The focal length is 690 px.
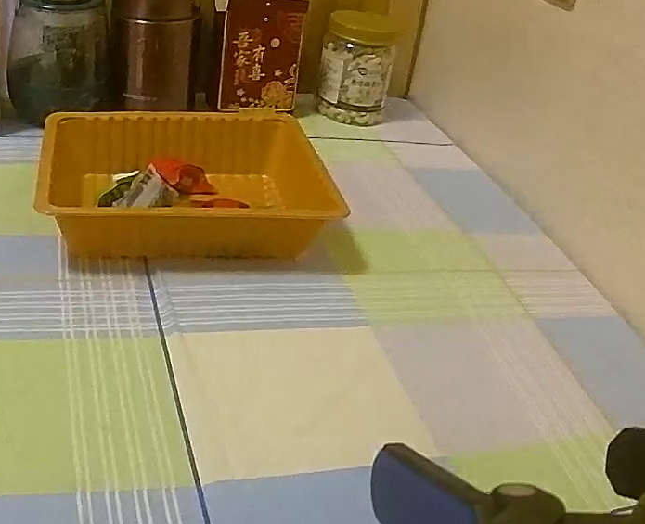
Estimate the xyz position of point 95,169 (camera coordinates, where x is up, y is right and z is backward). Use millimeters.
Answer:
(102, -243, -717)

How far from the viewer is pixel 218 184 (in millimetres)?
748

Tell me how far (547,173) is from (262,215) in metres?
0.395

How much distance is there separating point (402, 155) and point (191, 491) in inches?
23.38

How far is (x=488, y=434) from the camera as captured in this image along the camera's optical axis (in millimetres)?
514

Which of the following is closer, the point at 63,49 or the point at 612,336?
the point at 612,336

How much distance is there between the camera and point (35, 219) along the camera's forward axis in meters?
0.626

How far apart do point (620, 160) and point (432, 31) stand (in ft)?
1.376

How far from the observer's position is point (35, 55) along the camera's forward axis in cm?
73.7

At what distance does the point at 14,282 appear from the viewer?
0.542 meters

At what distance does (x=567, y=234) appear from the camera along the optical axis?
775 millimetres

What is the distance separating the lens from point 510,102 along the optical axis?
0.855m

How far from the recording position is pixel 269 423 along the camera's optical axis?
47.8cm

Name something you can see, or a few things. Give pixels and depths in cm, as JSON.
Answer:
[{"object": "table", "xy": [73, 363], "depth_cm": 48.5}]

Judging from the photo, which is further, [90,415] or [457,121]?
[457,121]

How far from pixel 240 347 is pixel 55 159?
26.2 cm

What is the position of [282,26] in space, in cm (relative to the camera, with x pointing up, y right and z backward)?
(29.7, -4.1, -84.5)

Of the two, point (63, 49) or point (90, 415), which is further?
point (63, 49)
